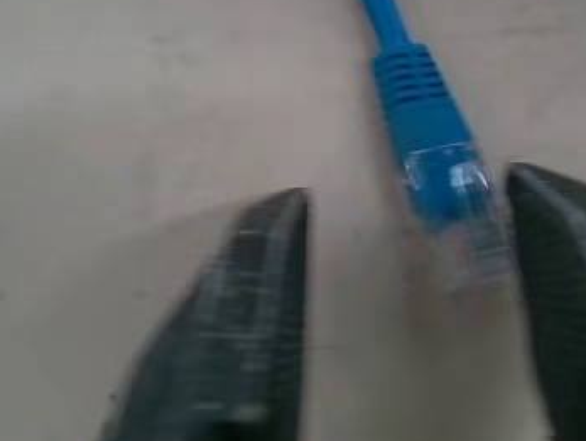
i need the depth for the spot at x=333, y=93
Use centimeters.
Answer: It's about 11.1 centimeters away.
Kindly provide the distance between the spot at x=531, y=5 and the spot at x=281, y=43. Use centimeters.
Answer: approx 4.5 centimeters
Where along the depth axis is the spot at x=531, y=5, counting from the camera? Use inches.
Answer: Estimated at 4.5 inches.
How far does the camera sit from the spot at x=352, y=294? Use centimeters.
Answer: Somewhere near 10.1 centimeters.
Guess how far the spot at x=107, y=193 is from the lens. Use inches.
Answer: The spot at x=107, y=193 sits about 4.3 inches away.
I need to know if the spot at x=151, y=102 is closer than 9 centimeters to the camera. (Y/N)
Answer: N
